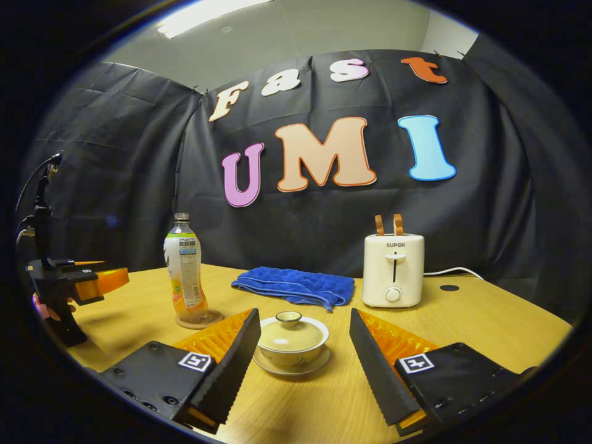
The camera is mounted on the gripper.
Operator: distance camera point column 144, row 279
[A] 52.1 cm
[B] 81.3 cm
[C] 126.9 cm
[D] 198.3 cm
Robot: [A] 52.1 cm
Operator: Who's farther from the camera here, point column 210, row 263 or point column 347, row 171?
[A] point column 210, row 263
[B] point column 347, row 171
Robot: [A] point column 210, row 263
Operator: Is point column 458, row 289 nearer to the point the photo was taken from than point column 380, row 175?
[A] Yes
[B] No
Robot: [A] Yes
Operator: Is the distance from the camera to point column 203, row 230 smaller than the distance from the camera to point column 422, row 297?
[A] Yes
[B] No
Robot: [B] No
Operator: how far away is point column 203, row 230 from point column 347, row 171
[A] 14.8 cm
[B] 77.3 cm
[C] 44.6 cm
[D] 25.7 cm
Robot: [B] 77.3 cm
Operator: Between point column 210, row 263 and point column 458, row 289, what's the distance?
[A] 105.9 cm
[B] 226.8 cm
[C] 49.5 cm
[D] 485.6 cm
Robot: [A] 105.9 cm
